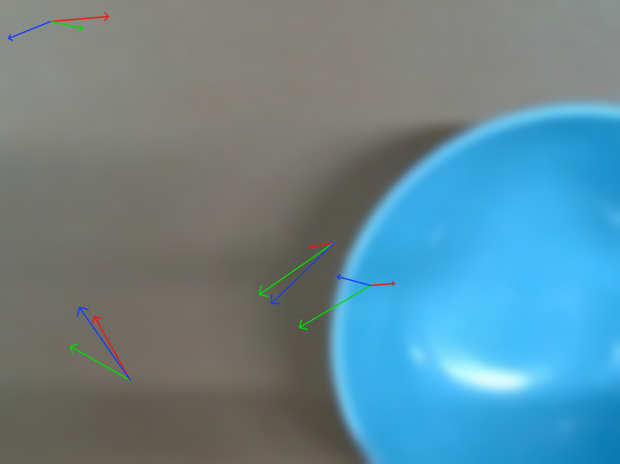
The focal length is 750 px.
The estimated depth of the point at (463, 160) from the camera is 223 mm.
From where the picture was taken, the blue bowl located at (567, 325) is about 262 mm away.
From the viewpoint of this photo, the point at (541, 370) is 265 mm away.
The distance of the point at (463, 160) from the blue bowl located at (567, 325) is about 81 mm.
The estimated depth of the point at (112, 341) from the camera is 272 mm.
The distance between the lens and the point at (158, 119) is 258 mm.
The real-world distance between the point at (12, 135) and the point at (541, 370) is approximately 205 mm.
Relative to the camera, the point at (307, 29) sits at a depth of 253 mm.
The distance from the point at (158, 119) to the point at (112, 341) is 83 mm.
